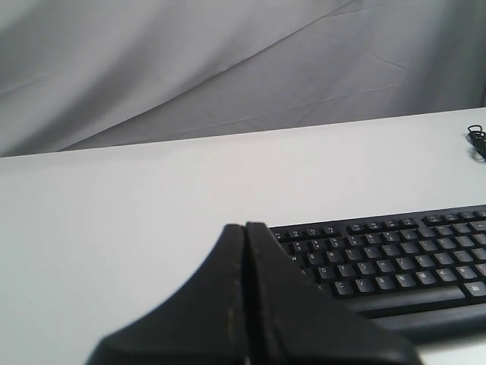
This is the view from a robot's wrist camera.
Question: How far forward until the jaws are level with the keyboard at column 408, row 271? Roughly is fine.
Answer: 0.18 m

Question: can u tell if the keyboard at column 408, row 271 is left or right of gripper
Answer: right

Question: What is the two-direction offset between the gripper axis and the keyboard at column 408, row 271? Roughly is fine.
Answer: right by 0.15 m and down by 0.14 m

